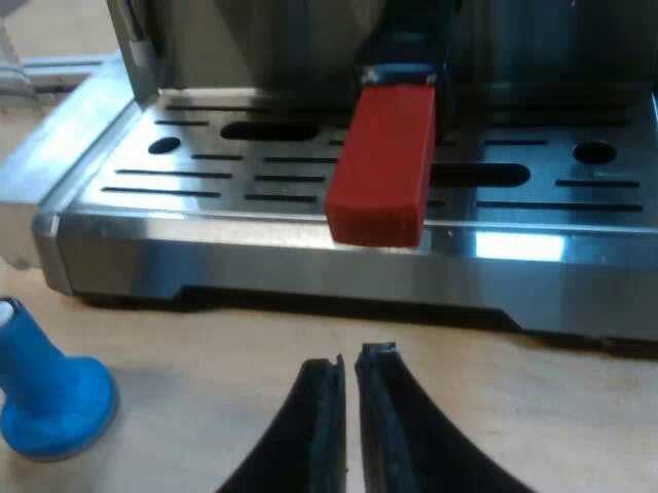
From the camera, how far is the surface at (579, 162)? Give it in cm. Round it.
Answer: 28 cm
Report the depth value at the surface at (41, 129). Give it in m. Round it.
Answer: 0.39 m
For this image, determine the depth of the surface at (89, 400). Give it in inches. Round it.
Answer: 11 in
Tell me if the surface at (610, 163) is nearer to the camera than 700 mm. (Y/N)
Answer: Y
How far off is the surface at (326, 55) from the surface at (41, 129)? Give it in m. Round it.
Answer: 0.19 m
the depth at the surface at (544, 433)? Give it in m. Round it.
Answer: 0.25 m
